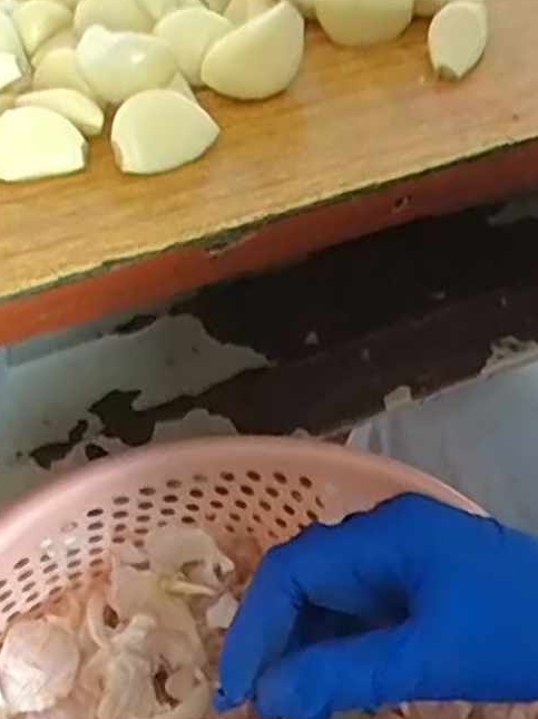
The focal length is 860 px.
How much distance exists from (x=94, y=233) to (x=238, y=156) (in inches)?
1.76

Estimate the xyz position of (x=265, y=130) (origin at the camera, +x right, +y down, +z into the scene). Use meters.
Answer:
(-0.001, -0.060, 0.230)

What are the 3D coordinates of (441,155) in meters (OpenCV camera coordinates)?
(0.043, -0.050, 0.217)

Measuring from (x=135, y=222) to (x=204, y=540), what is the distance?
19.0cm

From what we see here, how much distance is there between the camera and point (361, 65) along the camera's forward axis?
25.1cm

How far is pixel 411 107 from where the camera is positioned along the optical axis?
23.4 cm

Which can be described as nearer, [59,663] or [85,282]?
[85,282]

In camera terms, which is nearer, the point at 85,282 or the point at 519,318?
the point at 85,282

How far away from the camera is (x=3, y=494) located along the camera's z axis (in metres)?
0.340

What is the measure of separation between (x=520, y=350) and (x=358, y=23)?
0.598 ft

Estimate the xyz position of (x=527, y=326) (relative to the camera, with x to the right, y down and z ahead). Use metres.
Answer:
(0.116, -0.015, 0.390)

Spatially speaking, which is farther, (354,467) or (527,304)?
(527,304)

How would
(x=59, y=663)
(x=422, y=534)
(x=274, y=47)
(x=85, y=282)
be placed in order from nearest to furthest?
(x=85, y=282), (x=274, y=47), (x=422, y=534), (x=59, y=663)

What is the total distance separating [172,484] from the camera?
342 millimetres

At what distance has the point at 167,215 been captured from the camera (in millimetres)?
208

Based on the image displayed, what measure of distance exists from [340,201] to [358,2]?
7.2 centimetres

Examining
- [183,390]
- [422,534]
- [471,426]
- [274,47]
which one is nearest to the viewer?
[274,47]

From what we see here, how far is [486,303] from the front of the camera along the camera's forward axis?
15.66 inches

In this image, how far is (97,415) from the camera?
1.197ft

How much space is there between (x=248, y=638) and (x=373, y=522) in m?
0.058

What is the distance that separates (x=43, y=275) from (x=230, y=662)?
15.1 centimetres

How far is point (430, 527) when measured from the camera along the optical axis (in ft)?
0.963

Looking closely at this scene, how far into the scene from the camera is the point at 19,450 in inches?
13.91
